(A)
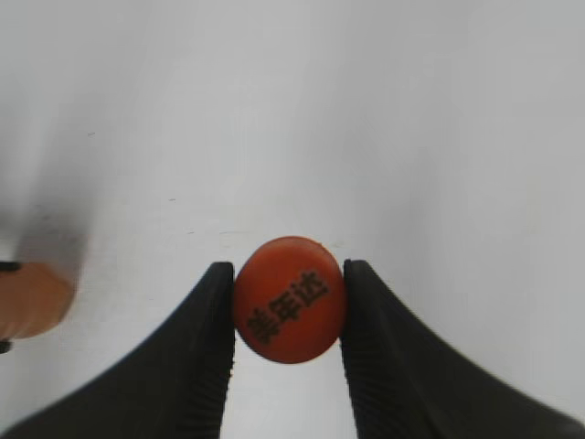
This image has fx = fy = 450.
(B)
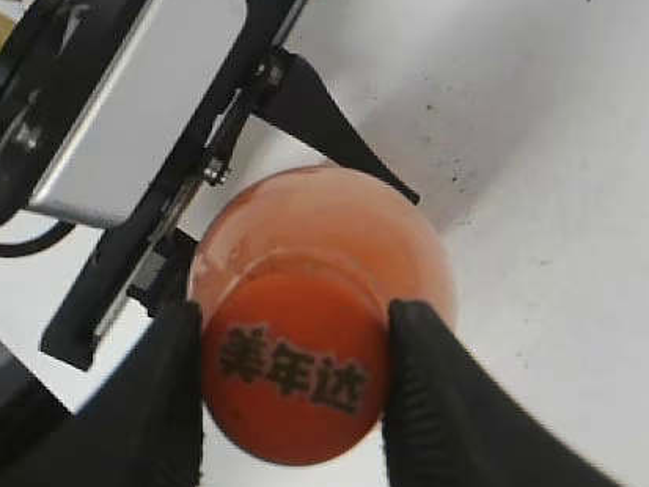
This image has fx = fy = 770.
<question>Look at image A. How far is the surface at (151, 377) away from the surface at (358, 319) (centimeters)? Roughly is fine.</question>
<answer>5 cm</answer>
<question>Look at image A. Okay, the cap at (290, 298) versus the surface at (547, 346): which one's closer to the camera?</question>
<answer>the cap at (290, 298)</answer>
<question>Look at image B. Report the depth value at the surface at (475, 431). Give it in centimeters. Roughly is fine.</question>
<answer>8 cm</answer>
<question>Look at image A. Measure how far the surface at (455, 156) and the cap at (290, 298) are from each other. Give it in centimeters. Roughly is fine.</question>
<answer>32 cm</answer>
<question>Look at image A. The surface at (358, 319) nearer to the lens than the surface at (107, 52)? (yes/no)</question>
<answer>yes</answer>
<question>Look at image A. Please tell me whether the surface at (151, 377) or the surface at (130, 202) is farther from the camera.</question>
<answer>the surface at (130, 202)</answer>
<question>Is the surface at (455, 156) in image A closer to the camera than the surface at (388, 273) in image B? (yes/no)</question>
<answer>no</answer>
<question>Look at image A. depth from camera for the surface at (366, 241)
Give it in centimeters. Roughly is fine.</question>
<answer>38 cm</answer>
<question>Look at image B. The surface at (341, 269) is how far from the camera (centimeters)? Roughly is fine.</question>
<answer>13 cm</answer>
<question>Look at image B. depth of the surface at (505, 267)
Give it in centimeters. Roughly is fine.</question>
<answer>36 cm</answer>
